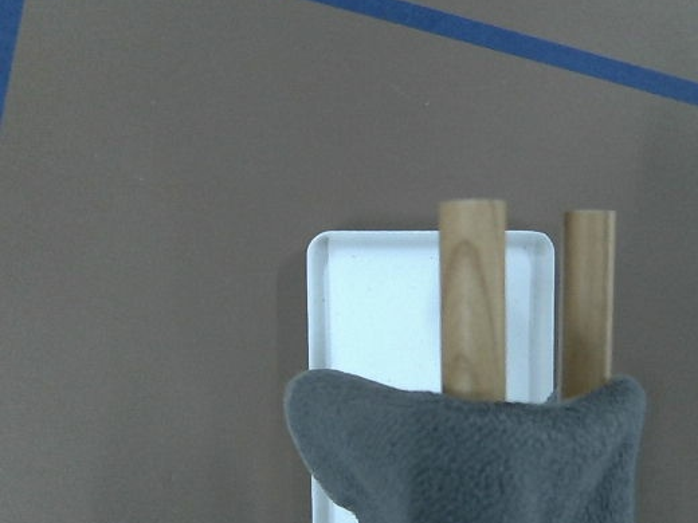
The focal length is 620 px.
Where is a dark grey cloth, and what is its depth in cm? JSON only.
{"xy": [490, 507], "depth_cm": 11.6}
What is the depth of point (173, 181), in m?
0.269
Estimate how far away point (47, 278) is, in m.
0.262
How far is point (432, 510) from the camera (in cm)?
12.0
